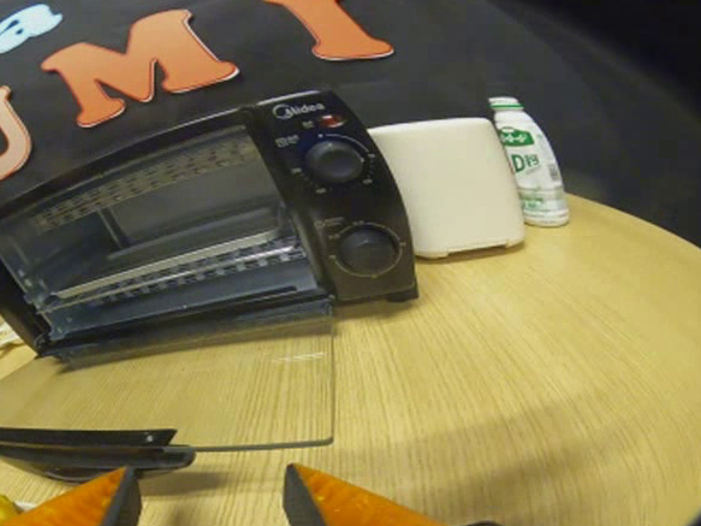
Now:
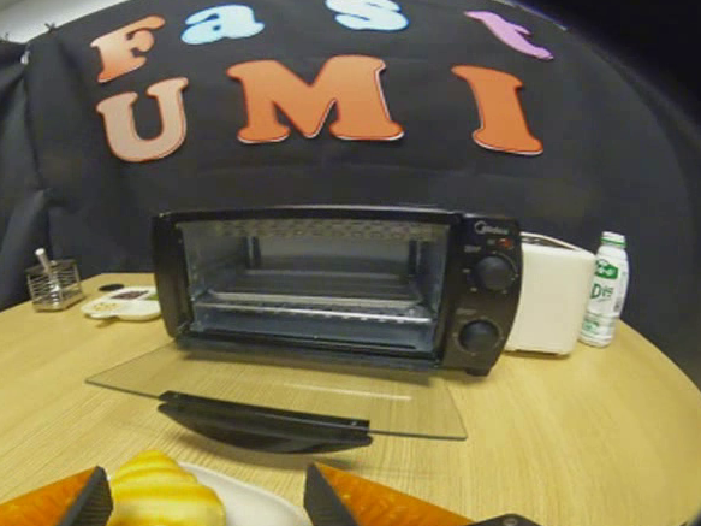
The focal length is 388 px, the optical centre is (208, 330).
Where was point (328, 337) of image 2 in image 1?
[189, 304]
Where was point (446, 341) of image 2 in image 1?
[326, 268]
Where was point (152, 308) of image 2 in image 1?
hidden
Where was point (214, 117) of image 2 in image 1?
[49, 113]
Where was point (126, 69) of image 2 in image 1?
out of view
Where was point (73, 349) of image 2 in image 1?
out of view
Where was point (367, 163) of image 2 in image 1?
[217, 101]
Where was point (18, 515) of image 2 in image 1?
on the gripper
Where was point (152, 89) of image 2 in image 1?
out of view
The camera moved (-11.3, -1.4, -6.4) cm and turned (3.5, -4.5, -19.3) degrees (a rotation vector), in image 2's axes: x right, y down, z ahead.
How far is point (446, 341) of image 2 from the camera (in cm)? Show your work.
Same point in image 1: (326, 268)
Lens distortion: too large to triangulate
Depth by eye ≈ 30.6 cm
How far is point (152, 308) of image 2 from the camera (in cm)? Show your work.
Same point in image 1: hidden, so can't triangulate
Depth by eye ≈ 65.1 cm
